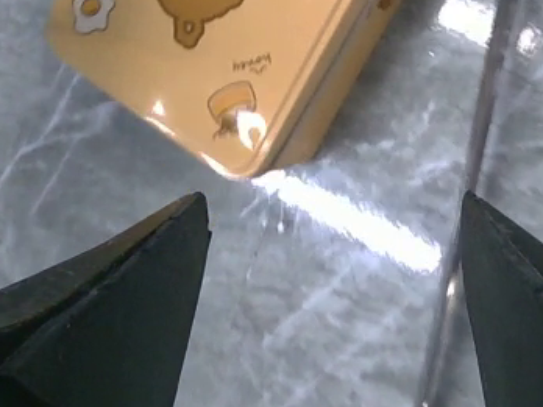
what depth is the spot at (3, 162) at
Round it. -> around 38cm
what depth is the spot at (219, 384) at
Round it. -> around 33cm
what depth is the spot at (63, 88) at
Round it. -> around 35cm
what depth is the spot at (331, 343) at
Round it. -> around 29cm
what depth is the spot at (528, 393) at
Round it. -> around 9cm
